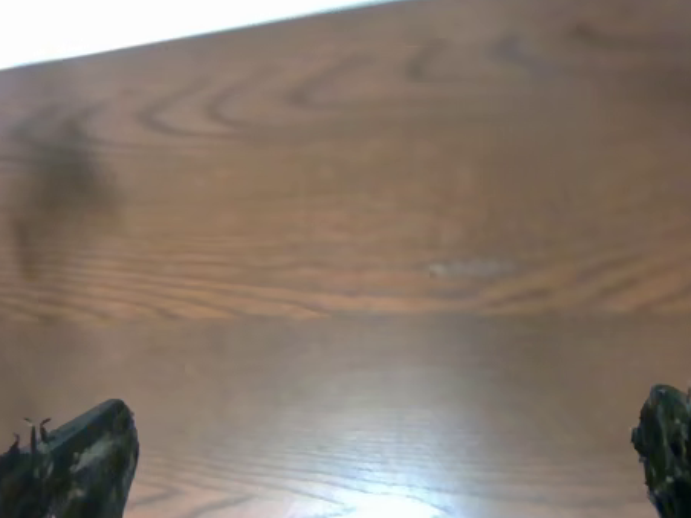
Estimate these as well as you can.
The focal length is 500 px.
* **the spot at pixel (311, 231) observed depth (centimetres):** 53.3
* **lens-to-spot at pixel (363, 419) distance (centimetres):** 48.2
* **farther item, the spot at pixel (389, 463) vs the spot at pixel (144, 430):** spot at pixel (144, 430)
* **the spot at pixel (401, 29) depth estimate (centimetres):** 54.0
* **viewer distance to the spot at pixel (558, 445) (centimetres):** 42.3
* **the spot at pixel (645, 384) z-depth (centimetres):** 40.9
